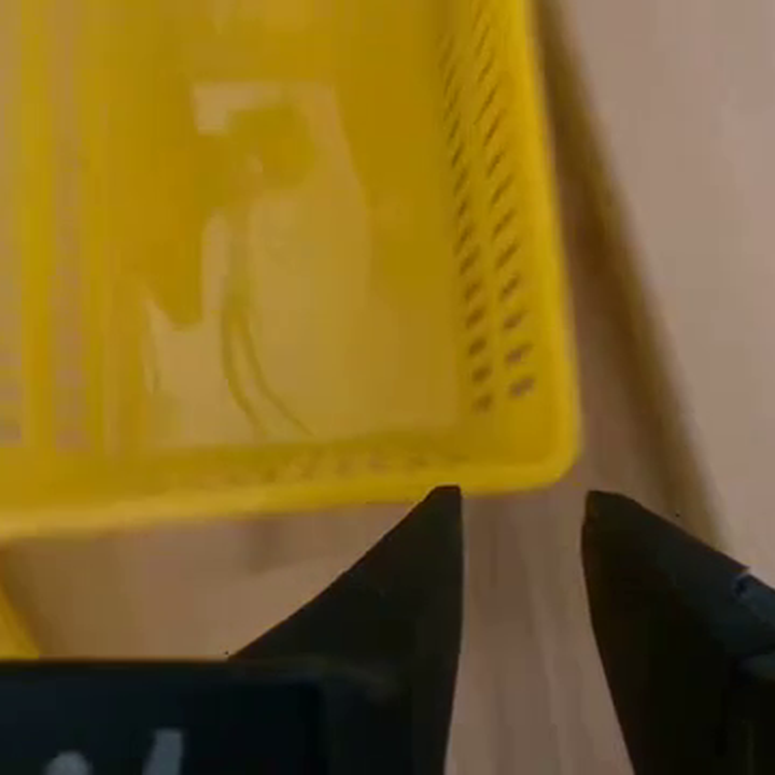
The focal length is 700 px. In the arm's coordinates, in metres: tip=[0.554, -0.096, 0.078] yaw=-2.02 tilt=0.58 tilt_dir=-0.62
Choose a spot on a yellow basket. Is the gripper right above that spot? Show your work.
Yellow basket: at (237, 311)
Spot straight below the gripper: (514, 513)
Error right in the image ≈ -0.063 m
Error up in the image ≈ 0.052 m
Image right, in the arm's axes = (cos(yaw), sin(yaw)) = (cos(-2.02), sin(-2.02)) = (-0.434, -0.901)
Image up, in the arm's axes = (-sin(yaw), cos(yaw)) = (0.901, -0.434)
Move = error right * image right + error up * image up = -0.063 * (-0.434, -0.901) + 0.052 * (0.901, -0.434) = (0.074, 0.034) m
Target = tip + move = (0.554, -0.096) + (0.074, 0.034) = (0.628, -0.062) m
Distance to move = sqrt(0.074^2 + 0.034^2) = 0.081 m
Lined up (within 0.02 m)? 0.081 >= 0.02, so no
